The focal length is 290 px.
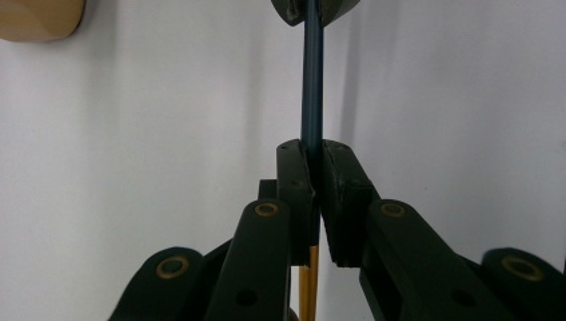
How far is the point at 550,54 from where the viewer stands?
0.138 metres

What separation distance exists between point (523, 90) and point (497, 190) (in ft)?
0.166

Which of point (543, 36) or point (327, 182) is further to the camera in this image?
point (543, 36)

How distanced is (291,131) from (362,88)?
43 mm

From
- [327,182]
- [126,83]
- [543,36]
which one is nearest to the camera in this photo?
[327,182]

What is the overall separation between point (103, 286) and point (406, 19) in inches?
9.34

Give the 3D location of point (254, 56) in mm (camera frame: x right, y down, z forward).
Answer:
(-16, -57, 159)

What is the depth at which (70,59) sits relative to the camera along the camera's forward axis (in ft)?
0.576

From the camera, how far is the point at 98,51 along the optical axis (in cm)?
17.3

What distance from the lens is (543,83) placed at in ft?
0.456

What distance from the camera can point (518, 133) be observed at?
0.467 feet

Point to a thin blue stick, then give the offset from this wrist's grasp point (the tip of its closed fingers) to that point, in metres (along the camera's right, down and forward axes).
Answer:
(310, 86), offset (-0.001, -0.025, -0.023)

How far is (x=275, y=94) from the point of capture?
15.9 cm

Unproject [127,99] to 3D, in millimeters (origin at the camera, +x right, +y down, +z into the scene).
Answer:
(-93, -36, 172)

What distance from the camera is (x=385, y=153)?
153 millimetres

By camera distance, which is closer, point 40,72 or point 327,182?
point 327,182

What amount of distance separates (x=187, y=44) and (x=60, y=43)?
0.083m

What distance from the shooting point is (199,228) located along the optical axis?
0.562ft
